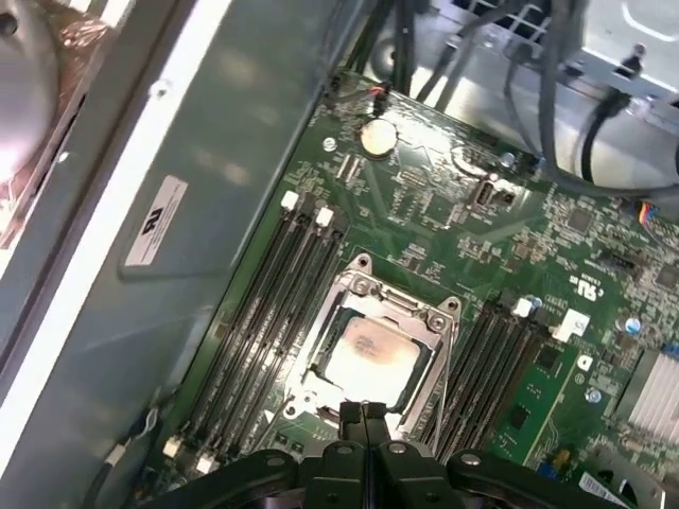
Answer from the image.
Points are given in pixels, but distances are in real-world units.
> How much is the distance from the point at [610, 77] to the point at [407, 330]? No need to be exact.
Approximately 15 centimeters.
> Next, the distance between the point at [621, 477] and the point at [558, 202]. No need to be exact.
Approximately 14 centimeters.
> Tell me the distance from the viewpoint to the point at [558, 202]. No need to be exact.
Approximately 24 centimeters.
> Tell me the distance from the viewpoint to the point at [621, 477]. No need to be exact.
Approximately 19 centimeters.
